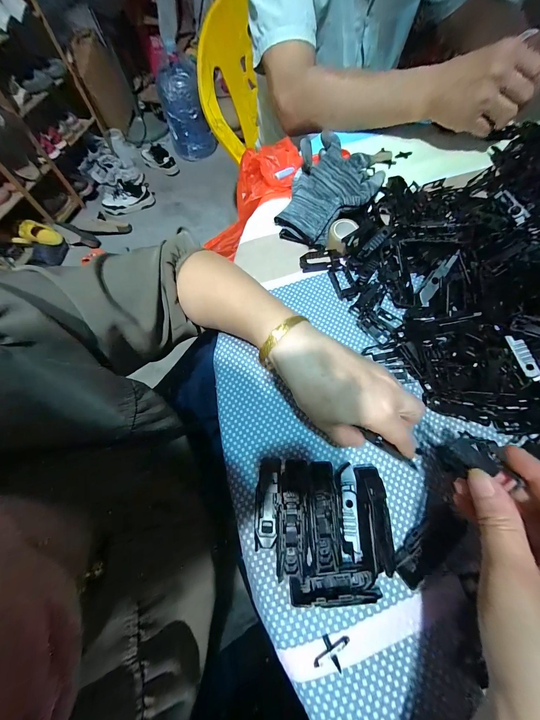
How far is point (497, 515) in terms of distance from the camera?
14.7cm

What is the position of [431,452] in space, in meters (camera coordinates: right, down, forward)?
(0.146, 0.082, 0.236)

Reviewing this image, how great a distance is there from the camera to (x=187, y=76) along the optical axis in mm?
1428

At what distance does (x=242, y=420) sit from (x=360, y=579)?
156 millimetres

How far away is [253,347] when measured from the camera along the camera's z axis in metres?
0.289

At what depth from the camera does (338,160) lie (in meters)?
0.326

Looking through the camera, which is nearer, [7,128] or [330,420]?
[330,420]

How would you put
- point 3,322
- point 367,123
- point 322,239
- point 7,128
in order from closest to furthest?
point 3,322 → point 322,239 → point 367,123 → point 7,128

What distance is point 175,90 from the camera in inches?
57.40

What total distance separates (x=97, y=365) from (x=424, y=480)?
0.912ft

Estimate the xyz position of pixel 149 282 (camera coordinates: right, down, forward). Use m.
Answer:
(-0.113, -0.075, 0.250)

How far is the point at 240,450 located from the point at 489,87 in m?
0.536

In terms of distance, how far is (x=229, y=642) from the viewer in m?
0.336

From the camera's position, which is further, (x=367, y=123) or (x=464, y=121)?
(x=367, y=123)

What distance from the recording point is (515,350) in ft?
0.746

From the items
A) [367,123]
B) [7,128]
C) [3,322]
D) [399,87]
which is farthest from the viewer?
[7,128]

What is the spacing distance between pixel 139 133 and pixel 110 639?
2.823 meters

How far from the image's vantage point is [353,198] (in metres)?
0.310

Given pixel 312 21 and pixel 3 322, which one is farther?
pixel 312 21

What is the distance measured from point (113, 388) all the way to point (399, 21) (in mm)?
901

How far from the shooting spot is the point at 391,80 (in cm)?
35.8

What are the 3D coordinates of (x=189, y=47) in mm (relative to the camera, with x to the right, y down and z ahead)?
(-553, -2176, 1741)

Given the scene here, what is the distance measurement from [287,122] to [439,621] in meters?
0.693
